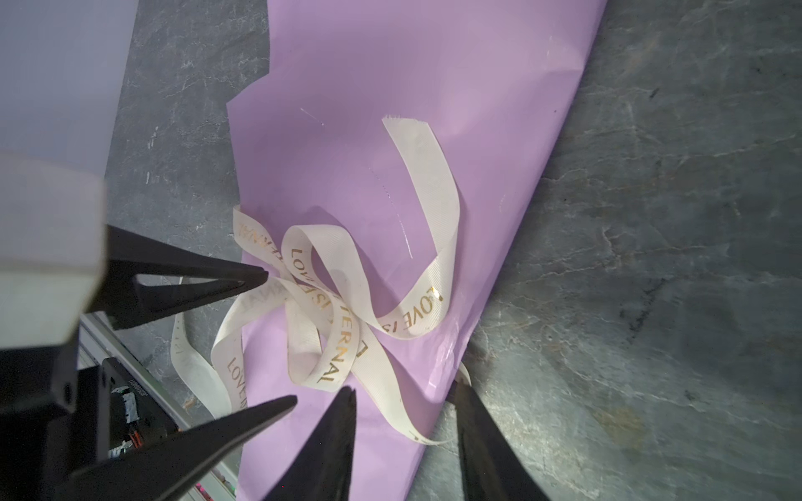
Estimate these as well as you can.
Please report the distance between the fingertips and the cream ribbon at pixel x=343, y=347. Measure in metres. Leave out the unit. 0.093
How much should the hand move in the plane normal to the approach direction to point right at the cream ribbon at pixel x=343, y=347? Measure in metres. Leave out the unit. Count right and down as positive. [-0.037, 0.049]
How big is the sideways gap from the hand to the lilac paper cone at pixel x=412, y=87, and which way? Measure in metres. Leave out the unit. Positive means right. 0.007
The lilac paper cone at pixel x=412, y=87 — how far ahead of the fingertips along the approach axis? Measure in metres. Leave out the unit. 0.136
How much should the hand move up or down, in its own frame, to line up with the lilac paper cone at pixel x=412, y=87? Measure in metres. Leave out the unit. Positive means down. -0.089
